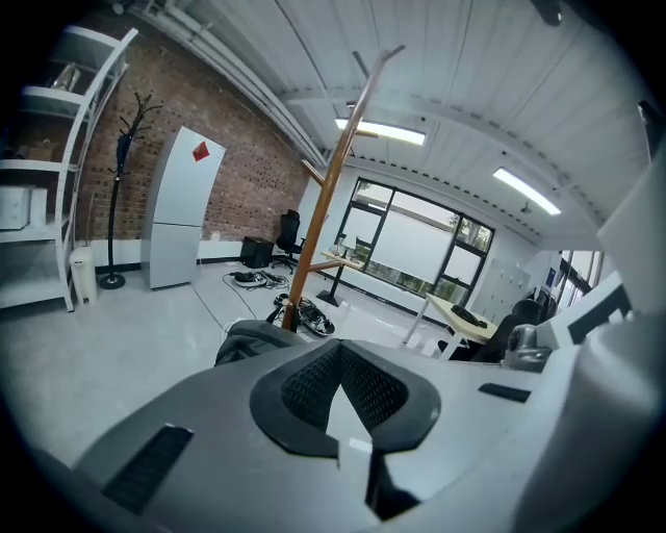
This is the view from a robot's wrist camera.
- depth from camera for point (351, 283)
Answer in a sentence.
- The distance from the camera to point (351, 283) is 3.525m.
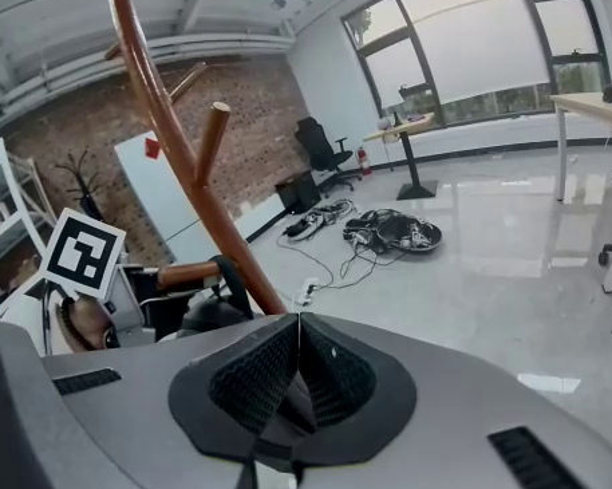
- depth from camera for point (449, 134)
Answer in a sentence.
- The distance from the camera to point (449, 134) is 2.156m.
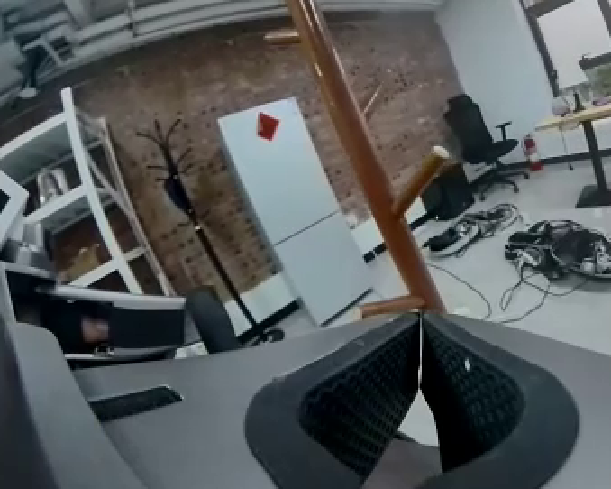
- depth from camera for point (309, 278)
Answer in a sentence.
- The distance from the camera to point (309, 278) is 1.856m.
